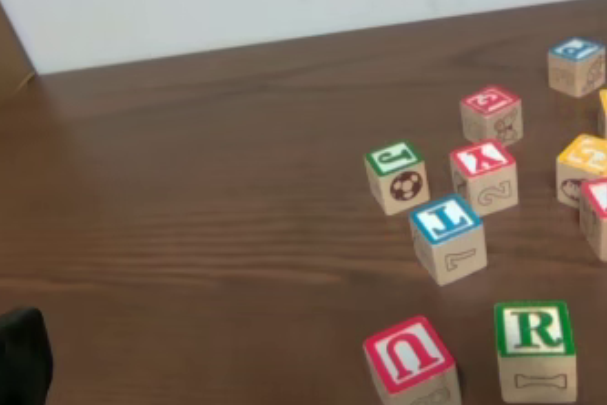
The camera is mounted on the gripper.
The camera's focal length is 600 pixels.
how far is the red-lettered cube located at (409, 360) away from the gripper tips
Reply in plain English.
The gap from the gripper tips to the red-lettered cube located at (409, 360) is around 16 cm.
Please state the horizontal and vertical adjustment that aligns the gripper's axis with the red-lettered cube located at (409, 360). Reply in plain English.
The in-plane displacement from the gripper axis to the red-lettered cube located at (409, 360) amounts to 3 cm right and 12 cm down.
